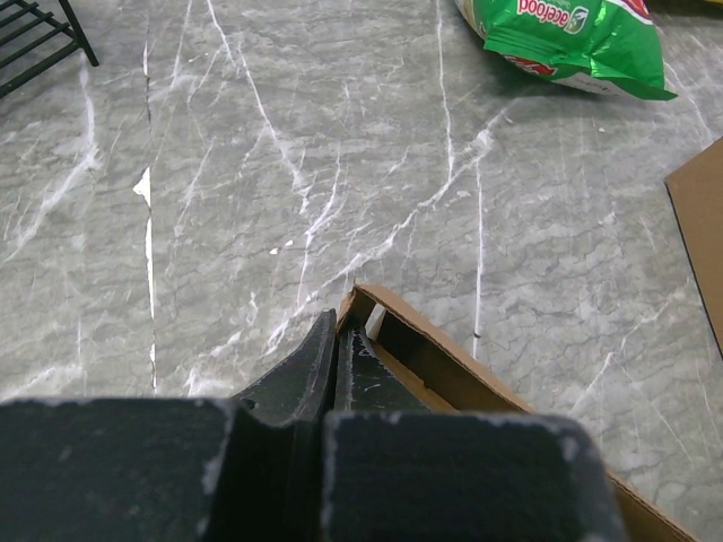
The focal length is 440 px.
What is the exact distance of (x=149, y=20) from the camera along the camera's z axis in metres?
0.33

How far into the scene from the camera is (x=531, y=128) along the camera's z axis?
1.093 feet

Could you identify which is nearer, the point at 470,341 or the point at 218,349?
the point at 218,349

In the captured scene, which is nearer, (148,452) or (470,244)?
(148,452)

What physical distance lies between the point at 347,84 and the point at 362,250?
140 mm

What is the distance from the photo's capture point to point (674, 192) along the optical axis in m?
0.32

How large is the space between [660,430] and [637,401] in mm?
18

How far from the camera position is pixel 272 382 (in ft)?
0.29

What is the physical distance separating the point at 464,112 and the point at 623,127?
13.2 cm

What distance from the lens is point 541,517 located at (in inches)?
1.14

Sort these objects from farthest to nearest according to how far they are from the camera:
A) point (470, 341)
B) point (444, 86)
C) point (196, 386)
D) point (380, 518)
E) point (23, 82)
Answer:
point (444, 86)
point (23, 82)
point (470, 341)
point (196, 386)
point (380, 518)

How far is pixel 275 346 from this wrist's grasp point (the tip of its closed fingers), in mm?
99

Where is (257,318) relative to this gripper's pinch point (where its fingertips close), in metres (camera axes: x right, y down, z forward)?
(-0.050, 0.007, 0.093)

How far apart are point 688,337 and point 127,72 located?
410 mm

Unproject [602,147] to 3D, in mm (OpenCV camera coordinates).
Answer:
(185, -97, 335)

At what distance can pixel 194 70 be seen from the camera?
313 millimetres

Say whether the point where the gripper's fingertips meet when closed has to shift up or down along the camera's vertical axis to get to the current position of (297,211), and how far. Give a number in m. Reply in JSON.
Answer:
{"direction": "up", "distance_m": 0.056}

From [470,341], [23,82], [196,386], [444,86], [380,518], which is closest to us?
[380,518]

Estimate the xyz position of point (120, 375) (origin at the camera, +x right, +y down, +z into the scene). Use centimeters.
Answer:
(-12.0, 5.1, 22.0)

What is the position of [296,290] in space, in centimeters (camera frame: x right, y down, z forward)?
(-3.6, 1.0, 25.2)

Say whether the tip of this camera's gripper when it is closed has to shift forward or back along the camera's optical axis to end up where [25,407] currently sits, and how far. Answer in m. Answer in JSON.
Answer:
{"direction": "back", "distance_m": 0.116}

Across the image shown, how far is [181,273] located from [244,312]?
0.141ft

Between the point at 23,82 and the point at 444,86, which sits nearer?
the point at 23,82

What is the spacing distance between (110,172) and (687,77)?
1.548 ft

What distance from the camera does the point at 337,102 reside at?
318 mm

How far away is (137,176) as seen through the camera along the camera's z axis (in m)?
0.27

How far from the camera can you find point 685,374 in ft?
0.86
